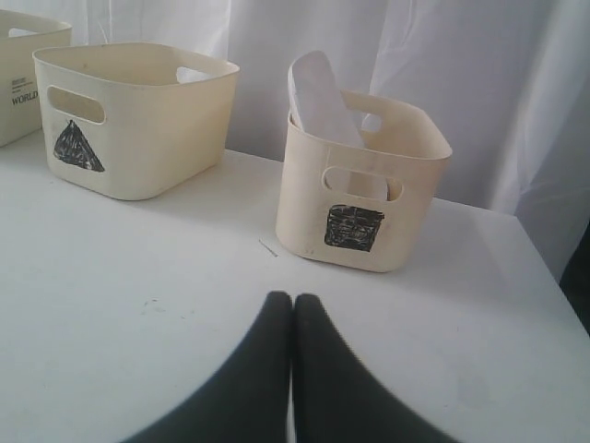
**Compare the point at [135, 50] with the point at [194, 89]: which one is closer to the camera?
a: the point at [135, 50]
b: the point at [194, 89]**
b

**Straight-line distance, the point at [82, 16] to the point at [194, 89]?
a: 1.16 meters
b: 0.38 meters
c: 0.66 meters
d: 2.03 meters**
b

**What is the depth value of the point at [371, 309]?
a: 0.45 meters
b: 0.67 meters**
a

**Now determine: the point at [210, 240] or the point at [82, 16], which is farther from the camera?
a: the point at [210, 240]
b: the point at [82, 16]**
b

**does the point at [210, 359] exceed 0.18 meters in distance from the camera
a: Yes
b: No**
a

